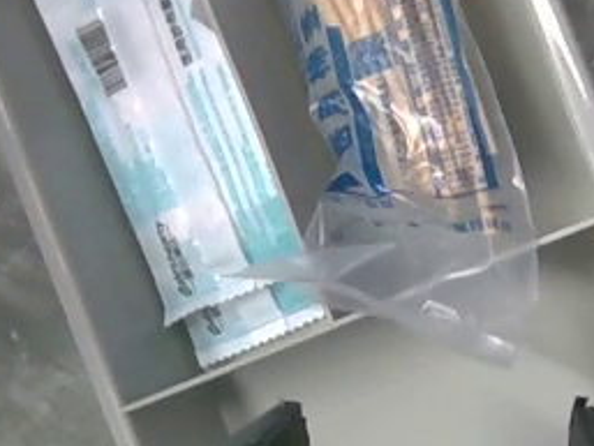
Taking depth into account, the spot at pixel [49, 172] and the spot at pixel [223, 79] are 0.050 metres apart.
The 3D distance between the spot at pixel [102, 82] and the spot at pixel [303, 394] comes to 0.099 metres.
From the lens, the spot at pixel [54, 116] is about 0.257 metres away.
